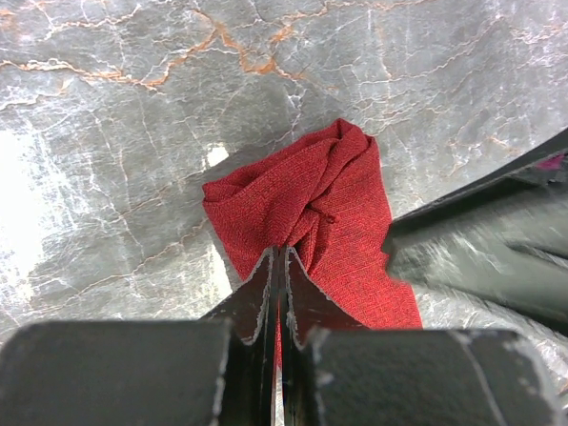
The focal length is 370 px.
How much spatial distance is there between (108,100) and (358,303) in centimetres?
15.1

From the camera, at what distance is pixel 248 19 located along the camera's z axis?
6.25 inches

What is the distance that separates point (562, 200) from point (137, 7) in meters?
0.157

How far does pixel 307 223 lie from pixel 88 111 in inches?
3.84

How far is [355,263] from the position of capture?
0.189 metres

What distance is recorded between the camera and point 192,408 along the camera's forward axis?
3.0 cm

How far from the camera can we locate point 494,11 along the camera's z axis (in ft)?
0.714

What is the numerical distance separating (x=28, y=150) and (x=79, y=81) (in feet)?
0.103

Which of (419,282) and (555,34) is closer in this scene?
(419,282)

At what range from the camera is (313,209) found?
0.546ft

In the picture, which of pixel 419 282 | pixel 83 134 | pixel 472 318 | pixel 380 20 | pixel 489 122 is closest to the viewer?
pixel 419 282

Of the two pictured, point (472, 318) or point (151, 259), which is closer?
point (151, 259)

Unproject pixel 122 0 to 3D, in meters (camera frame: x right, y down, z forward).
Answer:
(-0.060, -0.080, 0.138)

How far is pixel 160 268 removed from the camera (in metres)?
0.167

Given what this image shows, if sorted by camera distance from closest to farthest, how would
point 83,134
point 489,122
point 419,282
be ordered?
point 419,282
point 83,134
point 489,122

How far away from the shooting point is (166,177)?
159 mm

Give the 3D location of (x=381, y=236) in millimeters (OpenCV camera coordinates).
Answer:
(50, 12, 193)

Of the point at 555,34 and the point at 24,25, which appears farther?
the point at 555,34

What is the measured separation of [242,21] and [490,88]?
0.163 m

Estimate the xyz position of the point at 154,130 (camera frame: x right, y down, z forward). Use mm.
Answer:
(-53, -34, 153)

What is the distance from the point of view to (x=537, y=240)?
0.352ft

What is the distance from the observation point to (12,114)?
5.17 inches

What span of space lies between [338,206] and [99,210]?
103mm
